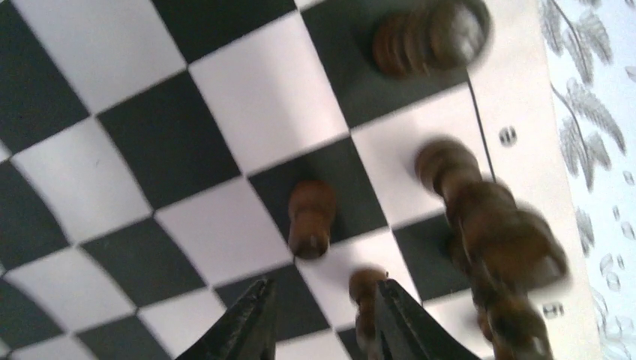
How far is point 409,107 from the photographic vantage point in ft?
0.32

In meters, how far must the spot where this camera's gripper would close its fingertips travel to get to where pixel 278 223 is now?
0.03

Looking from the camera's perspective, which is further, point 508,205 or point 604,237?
point 604,237

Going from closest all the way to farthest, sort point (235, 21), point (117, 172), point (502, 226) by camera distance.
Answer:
1. point (502, 226)
2. point (235, 21)
3. point (117, 172)

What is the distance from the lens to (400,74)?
88 millimetres

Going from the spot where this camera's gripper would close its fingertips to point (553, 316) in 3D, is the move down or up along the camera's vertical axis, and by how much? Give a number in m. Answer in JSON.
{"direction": "down", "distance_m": 0.018}

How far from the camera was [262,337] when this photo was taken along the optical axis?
77mm

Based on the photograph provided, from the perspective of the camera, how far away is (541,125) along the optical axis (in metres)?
0.10

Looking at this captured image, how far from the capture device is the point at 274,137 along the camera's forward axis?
0.10 meters

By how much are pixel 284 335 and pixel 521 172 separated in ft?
0.36

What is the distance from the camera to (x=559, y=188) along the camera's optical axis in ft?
0.34

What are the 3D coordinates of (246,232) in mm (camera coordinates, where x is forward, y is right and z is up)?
(117, -26, -19)

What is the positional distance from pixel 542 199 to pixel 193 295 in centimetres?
13.2

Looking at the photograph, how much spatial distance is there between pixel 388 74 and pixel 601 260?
10.2 centimetres

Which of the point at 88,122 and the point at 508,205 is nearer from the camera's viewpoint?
the point at 508,205

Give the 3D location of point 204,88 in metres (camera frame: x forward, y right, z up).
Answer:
(0.098, -0.035, 0.027)

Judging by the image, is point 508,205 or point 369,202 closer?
point 508,205

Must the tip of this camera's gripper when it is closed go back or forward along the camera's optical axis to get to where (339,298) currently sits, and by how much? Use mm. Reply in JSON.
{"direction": "forward", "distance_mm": 31}

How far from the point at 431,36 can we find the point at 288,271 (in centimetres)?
9.7

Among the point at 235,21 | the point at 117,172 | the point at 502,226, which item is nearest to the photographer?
the point at 502,226

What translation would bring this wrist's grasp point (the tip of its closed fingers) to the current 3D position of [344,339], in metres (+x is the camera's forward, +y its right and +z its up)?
(0.038, 0.009, -0.032)

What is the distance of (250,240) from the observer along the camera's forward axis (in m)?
0.12

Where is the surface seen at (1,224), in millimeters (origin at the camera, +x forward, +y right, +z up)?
(123, -121, -17)

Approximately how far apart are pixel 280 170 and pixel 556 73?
0.09m

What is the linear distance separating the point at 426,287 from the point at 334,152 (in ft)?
0.21

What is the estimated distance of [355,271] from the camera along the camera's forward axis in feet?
0.39

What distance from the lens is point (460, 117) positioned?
0.317ft
